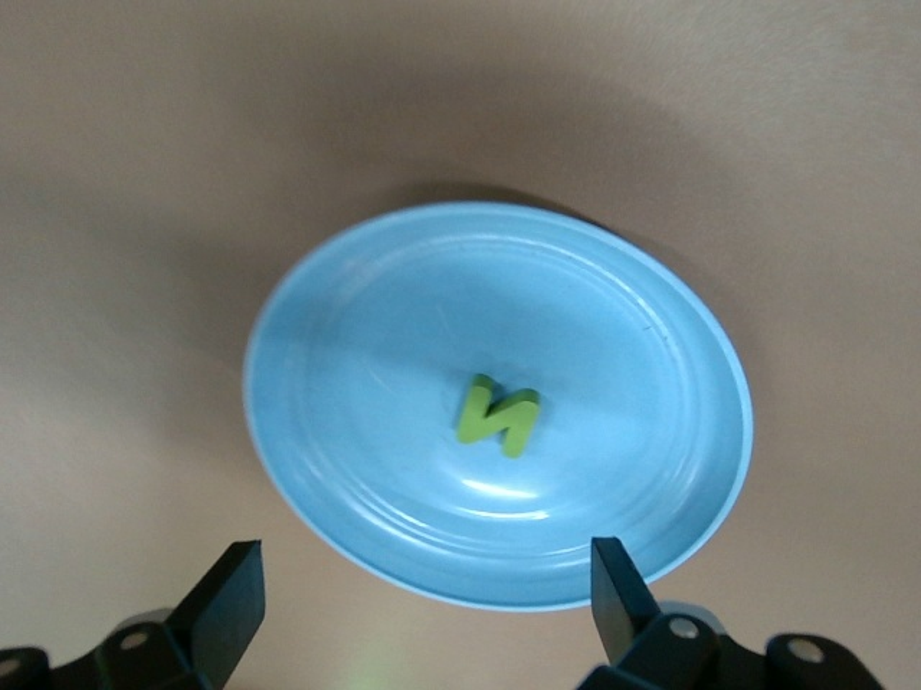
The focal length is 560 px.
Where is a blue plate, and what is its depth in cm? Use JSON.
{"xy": [426, 298], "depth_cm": 21.4}
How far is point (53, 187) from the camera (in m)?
0.221
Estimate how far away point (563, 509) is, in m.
0.255
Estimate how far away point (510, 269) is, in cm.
20.2
